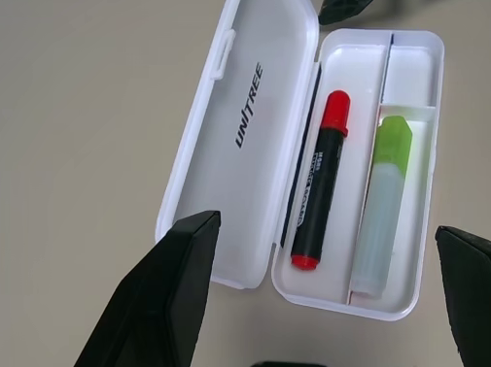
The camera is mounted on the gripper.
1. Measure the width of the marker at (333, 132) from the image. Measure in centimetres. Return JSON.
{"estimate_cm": 1.8}
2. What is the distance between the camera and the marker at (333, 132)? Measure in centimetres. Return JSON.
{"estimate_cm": 25.1}
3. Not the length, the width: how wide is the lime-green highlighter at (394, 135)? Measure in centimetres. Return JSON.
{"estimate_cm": 2.1}
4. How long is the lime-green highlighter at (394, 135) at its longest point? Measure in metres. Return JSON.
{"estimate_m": 0.115}
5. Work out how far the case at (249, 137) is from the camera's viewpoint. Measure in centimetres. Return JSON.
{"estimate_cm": 21.8}
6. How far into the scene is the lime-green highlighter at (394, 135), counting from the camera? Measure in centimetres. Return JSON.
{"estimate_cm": 23.9}
